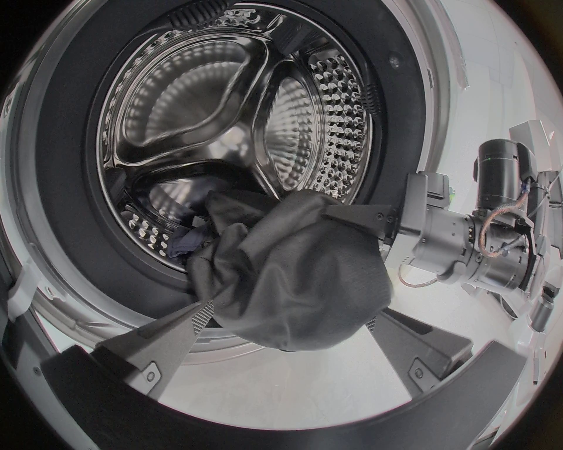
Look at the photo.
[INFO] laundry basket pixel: Laundry basket not visible
